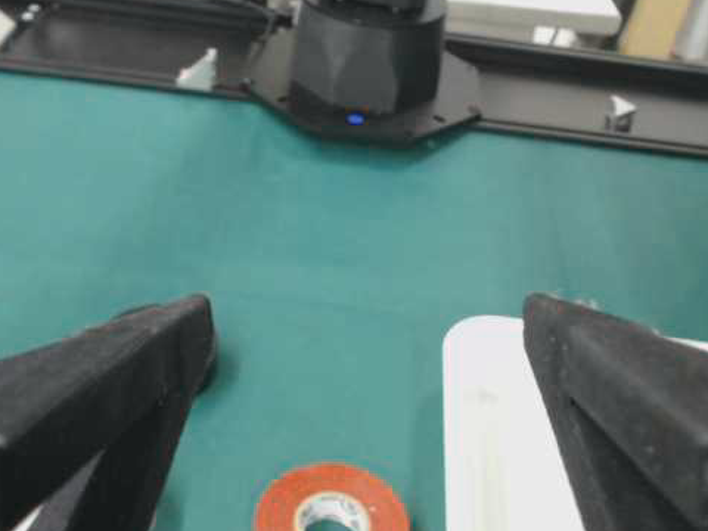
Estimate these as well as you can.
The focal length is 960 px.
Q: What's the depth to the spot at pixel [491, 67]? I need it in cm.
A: 90 centimetres or so.
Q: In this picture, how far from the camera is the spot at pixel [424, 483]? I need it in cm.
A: It's 49 centimetres away.
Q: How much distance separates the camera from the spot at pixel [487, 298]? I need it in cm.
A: 62 centimetres, roughly.
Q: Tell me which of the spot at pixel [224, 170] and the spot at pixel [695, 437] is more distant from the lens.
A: The spot at pixel [224, 170], by depth.
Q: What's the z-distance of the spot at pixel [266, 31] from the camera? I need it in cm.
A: Maybe 88 centimetres.
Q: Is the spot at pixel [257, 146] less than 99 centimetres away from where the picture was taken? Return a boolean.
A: True
